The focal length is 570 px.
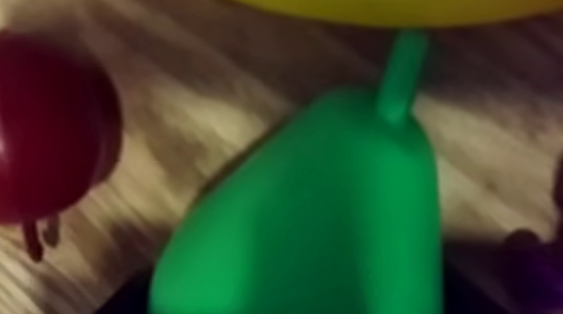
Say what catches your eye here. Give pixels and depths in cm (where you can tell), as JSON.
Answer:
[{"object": "small red fruit", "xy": [15, 127], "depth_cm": 11.6}, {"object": "pear", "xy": [300, 278]}]

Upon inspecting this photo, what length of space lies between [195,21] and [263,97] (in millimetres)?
27

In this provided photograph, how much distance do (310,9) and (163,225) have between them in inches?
3.18

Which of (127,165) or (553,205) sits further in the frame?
(127,165)

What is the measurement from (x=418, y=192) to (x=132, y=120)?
86 mm

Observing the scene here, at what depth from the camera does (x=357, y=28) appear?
13.7 cm

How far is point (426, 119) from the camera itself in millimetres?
140

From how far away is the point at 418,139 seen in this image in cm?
12.0

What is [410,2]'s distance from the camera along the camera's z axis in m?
0.106

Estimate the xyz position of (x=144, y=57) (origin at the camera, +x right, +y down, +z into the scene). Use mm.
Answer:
(-38, -27, 152)

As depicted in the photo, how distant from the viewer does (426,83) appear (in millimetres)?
138

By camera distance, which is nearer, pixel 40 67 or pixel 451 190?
pixel 40 67

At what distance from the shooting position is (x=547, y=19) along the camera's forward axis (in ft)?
0.413

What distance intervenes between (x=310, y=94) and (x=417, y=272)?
2.35 inches

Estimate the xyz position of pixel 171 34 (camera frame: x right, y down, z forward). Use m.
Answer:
(-0.030, -0.033, 0.148)

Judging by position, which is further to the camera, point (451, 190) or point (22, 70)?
point (451, 190)

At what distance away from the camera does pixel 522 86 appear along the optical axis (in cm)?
13.2

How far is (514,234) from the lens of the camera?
142mm
